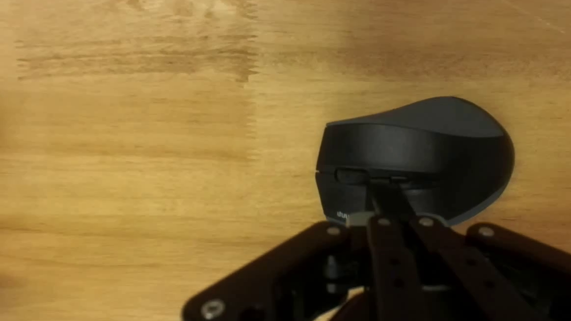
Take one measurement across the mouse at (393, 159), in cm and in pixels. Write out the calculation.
Physical span ≈ 10.1 cm
Edges: (317, 158), (514, 162)
Span in pixels = √((514 − 317)² + (162 − 158)²) = 197 px
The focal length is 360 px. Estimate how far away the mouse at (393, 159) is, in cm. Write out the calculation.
Distance from the camera = focal length × physical span ÷ span in pixels = 360 × 10.1 ÷ 197 = 18.5 cm
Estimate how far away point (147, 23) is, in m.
0.201
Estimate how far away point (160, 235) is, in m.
0.221
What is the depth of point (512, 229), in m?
0.210
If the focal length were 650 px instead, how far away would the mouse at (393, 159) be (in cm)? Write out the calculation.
Distance from the camera = focal length × physical span ÷ span in pixels = 650 × 10.1 ÷ 197 = 33.3 cm
